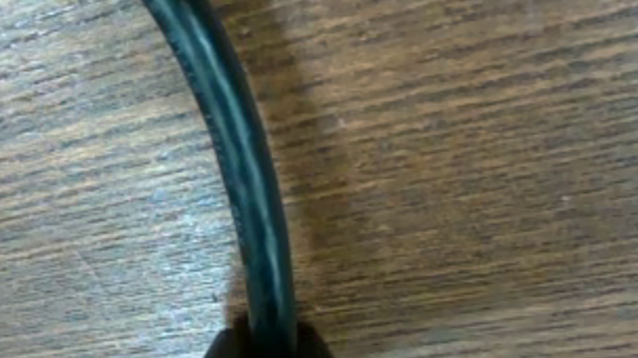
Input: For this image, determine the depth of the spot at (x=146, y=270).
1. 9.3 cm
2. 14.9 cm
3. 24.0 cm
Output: 1
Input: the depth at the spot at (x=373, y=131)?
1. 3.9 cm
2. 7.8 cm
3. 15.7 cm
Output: 2
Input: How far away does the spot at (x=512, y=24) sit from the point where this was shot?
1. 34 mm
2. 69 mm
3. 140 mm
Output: 2
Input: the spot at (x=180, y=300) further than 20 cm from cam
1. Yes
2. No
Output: 2
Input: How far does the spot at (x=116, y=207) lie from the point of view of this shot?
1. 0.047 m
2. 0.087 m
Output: 2
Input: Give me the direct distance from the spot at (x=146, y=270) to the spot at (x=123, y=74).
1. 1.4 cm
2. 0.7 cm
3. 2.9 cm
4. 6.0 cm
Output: 3
